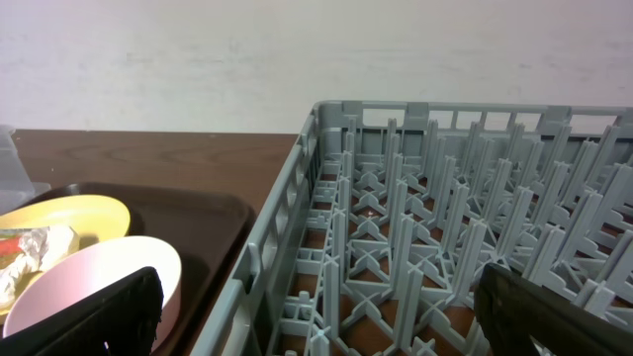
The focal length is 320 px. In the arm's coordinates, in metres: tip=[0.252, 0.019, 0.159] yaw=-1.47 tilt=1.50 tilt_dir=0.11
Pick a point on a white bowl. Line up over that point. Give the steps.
White bowl: at (99, 272)
Going straight down, the gripper lands: below the picture
Gap right in the picture: about -0.202 m
Gap up in the picture: about 0.143 m
Picture right, in the arm's axes = (cos(yaw), sin(yaw)) = (cos(-1.47), sin(-1.47)) = (0.101, -0.995)
Picture up, in the arm's axes = (-sin(yaw), cos(yaw)) = (0.995, 0.101)
Move = gap right * picture right + gap up * picture up = -0.202 * (0.101, -0.995) + 0.143 * (0.995, 0.101) = (0.122, 0.215) m
Goal = tip + move = (0.252, 0.019) + (0.122, 0.215) = (0.374, 0.234) m
Distance to move = sqrt(0.122^2 + 0.215^2) = 0.247 m
Lined up before moving (within 0.02 m)? 0.247 >= 0.02, so no
